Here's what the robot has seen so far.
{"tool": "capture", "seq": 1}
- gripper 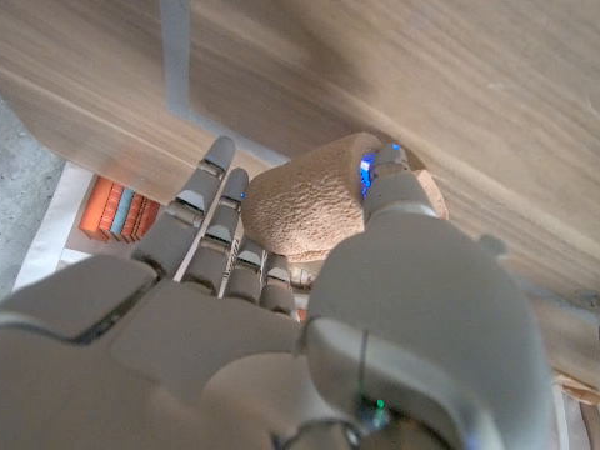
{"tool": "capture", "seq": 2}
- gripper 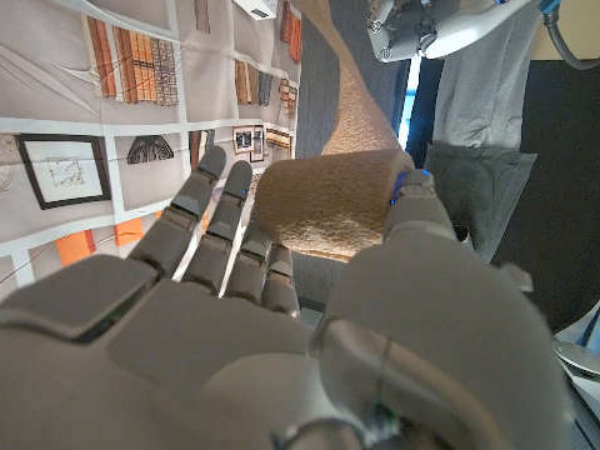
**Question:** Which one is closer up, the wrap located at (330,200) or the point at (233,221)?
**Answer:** wrap located at (330,200)

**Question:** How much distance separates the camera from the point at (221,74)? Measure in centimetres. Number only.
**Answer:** 68.9

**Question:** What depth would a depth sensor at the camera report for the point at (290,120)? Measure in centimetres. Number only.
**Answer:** 105.7

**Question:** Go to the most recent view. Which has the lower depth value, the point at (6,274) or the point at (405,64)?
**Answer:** point at (6,274)

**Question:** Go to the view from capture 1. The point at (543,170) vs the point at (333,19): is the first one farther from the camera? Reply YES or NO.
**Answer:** YES

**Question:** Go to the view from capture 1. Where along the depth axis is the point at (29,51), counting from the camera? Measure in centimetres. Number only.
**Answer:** 21.5

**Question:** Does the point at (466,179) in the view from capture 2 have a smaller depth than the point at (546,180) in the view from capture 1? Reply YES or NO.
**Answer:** NO

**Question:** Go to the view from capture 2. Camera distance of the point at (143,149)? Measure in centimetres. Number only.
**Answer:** 49.6

